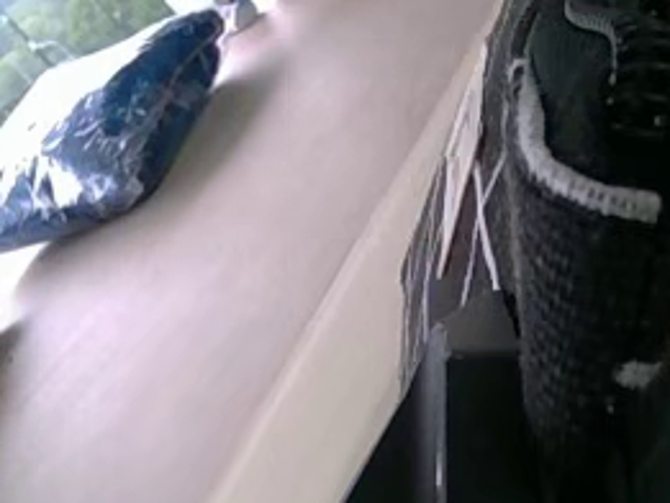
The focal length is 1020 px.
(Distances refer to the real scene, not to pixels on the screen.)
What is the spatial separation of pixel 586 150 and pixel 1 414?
0.40 metres

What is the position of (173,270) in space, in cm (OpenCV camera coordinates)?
(-6.4, 0.8, 41.7)

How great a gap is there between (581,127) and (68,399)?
1.135ft

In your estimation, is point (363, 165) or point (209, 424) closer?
point (209, 424)

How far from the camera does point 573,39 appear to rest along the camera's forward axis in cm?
7.3

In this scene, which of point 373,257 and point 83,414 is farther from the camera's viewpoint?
point 83,414

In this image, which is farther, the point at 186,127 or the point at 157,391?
the point at 186,127

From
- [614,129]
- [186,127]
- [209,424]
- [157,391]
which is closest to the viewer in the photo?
[614,129]

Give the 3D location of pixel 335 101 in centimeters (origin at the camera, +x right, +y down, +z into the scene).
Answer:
(0.1, -6.5, 44.6)

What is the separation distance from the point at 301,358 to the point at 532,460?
0.23 m

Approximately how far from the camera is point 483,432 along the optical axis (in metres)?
0.07

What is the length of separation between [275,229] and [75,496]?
0.385ft

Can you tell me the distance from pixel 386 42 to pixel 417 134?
115 mm

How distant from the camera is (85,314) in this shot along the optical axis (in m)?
0.45

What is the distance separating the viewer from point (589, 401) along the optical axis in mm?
65

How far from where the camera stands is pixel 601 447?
0.07m

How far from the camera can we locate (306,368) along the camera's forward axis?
285 millimetres

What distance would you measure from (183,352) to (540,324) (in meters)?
0.29

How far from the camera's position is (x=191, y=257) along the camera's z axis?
0.41 meters

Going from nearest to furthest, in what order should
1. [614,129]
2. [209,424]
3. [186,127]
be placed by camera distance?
1. [614,129]
2. [209,424]
3. [186,127]

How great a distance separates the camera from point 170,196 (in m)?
0.50

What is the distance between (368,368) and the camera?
0.871ft

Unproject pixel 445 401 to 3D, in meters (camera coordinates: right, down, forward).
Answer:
(0.008, 0.011, 0.071)
